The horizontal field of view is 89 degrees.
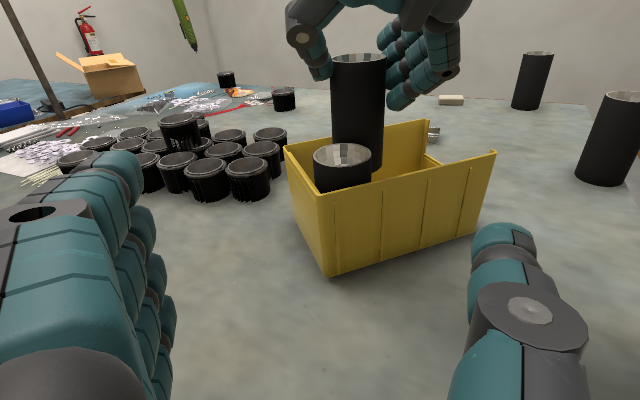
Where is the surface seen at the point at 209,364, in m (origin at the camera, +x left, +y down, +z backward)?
(0.108, 0.161, -0.317)

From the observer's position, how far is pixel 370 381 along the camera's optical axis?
29.3 cm

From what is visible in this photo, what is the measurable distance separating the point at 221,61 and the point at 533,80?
12.016 ft

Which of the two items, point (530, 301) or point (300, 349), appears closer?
point (530, 301)

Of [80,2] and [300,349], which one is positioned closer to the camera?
[300,349]

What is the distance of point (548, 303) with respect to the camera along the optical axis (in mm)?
109

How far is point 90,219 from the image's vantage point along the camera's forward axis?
0.086 meters

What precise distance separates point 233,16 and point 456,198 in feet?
12.324

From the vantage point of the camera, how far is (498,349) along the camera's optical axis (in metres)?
0.092

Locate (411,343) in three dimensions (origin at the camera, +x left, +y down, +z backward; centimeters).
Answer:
(-9.1, 14.3, -32.2)

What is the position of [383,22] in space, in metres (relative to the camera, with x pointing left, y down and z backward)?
(-0.549, -1.534, -2.795)

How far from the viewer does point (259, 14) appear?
3284mm

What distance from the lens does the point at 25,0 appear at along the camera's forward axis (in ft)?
7.251

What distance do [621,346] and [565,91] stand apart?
9.298 feet

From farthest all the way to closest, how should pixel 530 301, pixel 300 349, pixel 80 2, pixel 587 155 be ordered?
pixel 80 2
pixel 587 155
pixel 300 349
pixel 530 301

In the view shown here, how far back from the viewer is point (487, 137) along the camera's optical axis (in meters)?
0.744

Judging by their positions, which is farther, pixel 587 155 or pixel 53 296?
pixel 587 155

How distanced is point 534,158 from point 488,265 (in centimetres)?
62.7

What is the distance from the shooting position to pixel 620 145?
499 millimetres

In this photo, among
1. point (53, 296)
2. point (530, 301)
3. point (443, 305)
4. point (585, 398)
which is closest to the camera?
point (53, 296)

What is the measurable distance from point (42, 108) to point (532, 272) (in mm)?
1675

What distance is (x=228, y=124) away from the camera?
3.105 ft

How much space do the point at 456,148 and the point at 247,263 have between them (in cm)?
51.6
